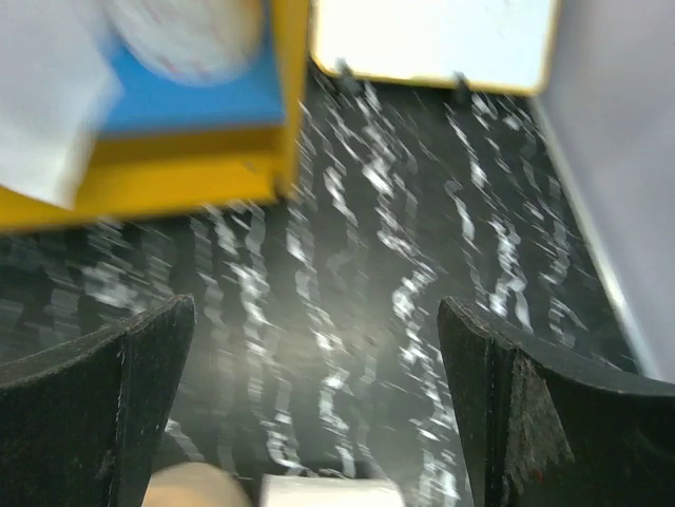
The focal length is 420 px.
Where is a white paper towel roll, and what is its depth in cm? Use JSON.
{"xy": [282, 490], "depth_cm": 29.3}
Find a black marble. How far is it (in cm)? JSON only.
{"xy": [427, 201], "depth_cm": 47.7}
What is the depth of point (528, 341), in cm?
9.8
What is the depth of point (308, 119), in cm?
49.3
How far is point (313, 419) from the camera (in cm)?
37.9
